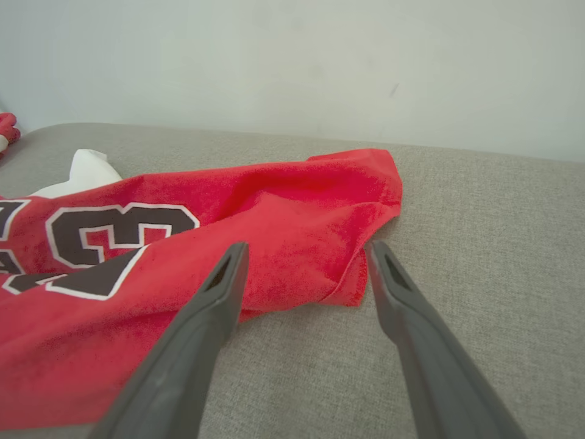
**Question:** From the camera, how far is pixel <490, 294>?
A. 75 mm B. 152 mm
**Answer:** B. 152 mm

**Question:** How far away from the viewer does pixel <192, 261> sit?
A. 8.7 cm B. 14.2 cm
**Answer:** B. 14.2 cm

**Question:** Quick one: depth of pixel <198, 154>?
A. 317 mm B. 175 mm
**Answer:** A. 317 mm

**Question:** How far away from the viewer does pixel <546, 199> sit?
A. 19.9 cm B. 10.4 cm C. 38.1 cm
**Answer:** A. 19.9 cm

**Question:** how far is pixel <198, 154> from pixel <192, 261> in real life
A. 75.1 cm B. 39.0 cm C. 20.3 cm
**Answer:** C. 20.3 cm

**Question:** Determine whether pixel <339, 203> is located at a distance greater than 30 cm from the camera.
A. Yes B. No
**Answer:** B. No

